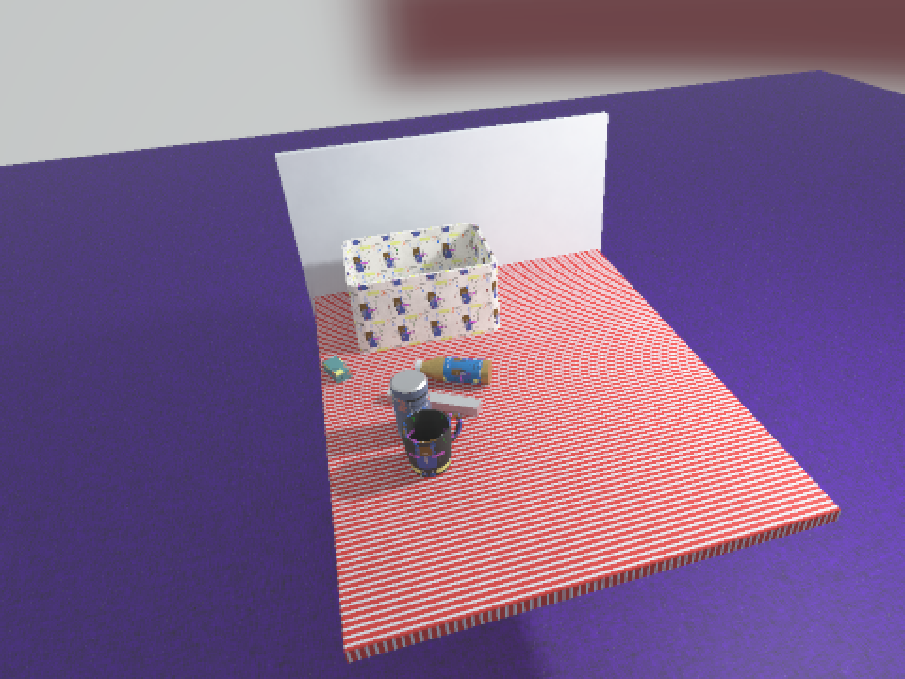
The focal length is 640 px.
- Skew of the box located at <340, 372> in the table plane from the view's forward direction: 32°
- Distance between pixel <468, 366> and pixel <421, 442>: 269 millimetres
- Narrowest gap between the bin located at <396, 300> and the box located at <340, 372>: 62 millimetres
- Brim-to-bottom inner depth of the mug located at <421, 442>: 84 millimetres
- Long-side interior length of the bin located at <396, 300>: 306 millimetres
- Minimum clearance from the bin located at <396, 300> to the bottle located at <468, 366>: 105 millimetres
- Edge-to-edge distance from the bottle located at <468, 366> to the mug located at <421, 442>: 149 millimetres
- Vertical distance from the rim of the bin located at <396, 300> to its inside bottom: 163 millimetres
